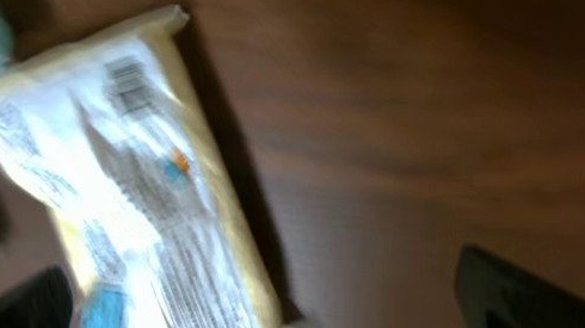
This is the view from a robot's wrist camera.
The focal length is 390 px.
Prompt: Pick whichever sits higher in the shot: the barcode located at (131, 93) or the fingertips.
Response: the barcode located at (131, 93)

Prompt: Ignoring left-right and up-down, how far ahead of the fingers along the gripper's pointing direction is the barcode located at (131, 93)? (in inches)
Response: 4.3 in

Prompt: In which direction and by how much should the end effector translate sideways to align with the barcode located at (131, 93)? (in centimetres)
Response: left 5.9 cm

